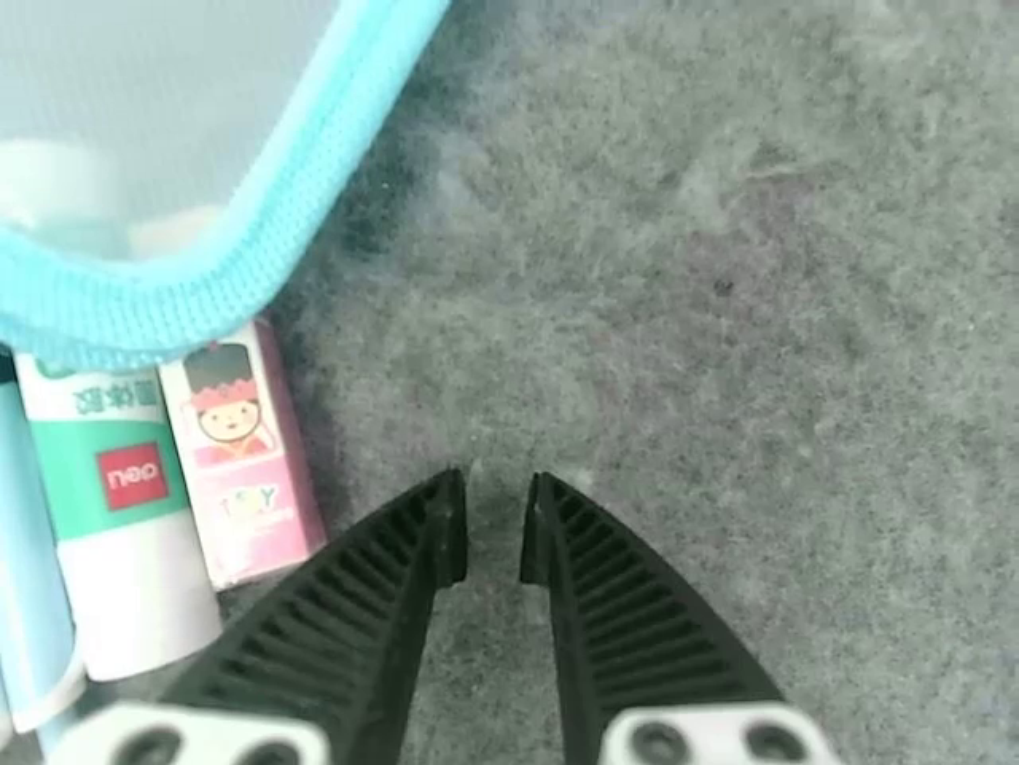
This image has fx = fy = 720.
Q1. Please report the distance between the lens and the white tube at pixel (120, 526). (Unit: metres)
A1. About 0.121 m.

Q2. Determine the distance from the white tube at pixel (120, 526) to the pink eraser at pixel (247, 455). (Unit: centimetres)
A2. Best guess: 2.3 cm.

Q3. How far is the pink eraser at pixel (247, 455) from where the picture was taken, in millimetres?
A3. 127 mm from the camera.

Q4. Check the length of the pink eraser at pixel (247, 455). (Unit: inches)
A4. I make the pink eraser at pixel (247, 455) about 1.6 in.

